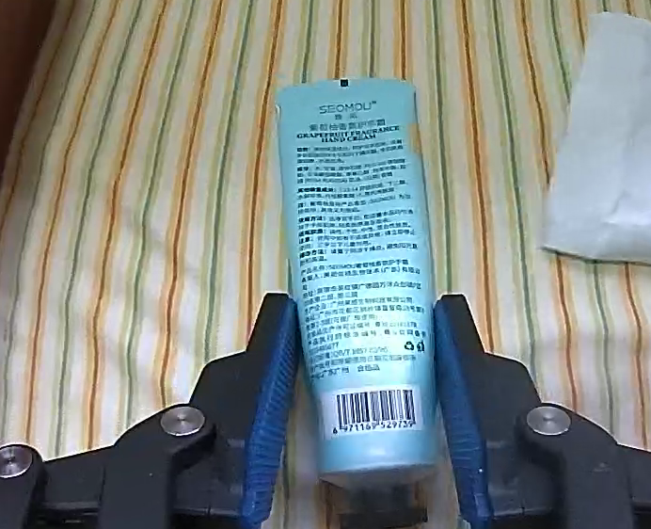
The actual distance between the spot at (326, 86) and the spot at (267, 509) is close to 9 cm.
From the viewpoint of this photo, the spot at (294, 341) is 12 cm away.
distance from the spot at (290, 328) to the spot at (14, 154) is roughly 11 cm
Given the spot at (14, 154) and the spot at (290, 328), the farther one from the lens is the spot at (14, 154).
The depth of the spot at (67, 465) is 8 cm.
